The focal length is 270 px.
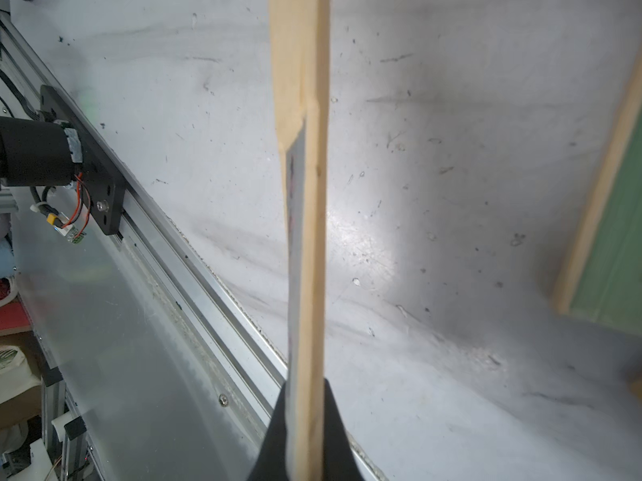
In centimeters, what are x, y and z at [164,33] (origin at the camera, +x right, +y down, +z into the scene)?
(-11.6, -14.4, 19.5)

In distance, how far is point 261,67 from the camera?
0.15 meters

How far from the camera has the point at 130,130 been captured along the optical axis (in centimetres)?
24.0

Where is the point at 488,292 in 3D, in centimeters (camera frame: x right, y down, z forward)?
(6.8, 2.0, 11.4)

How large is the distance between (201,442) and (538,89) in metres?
0.34

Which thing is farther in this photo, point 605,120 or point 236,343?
point 236,343

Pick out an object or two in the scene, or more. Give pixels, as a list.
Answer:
- green fan (640, 209)

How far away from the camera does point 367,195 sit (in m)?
0.13

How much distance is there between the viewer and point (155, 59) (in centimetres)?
20.5

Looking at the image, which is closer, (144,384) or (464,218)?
(464,218)

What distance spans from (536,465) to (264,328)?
14.9cm

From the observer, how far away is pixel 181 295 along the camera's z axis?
238 millimetres

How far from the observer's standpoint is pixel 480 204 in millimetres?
111

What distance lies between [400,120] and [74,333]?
21.73 inches

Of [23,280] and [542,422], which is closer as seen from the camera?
[542,422]

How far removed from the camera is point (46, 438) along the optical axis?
559 millimetres

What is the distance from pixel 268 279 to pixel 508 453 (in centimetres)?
14.3

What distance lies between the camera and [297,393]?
5.9cm
